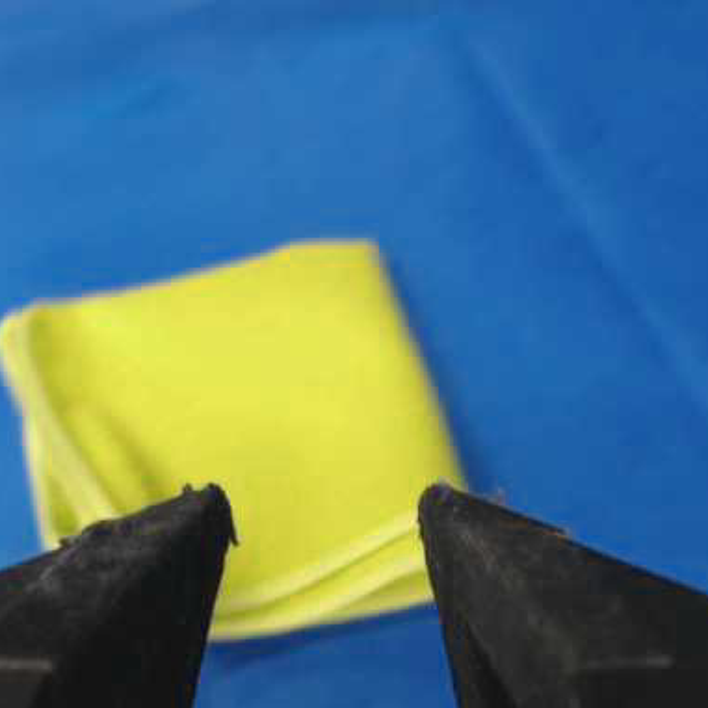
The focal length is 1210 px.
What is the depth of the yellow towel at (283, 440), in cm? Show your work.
True span ≈ 13.8 cm
Endpoints: (34, 498), (436, 405)
Span in the image = √((436 − 34)² + (498 − 405)²) = 413 px
Distance from the camera = focal length × true span / span in the image = 1210 × 13.8 / 413 = 40.4 cm
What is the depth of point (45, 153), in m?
0.510
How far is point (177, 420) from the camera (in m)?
0.416
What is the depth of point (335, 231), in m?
0.474
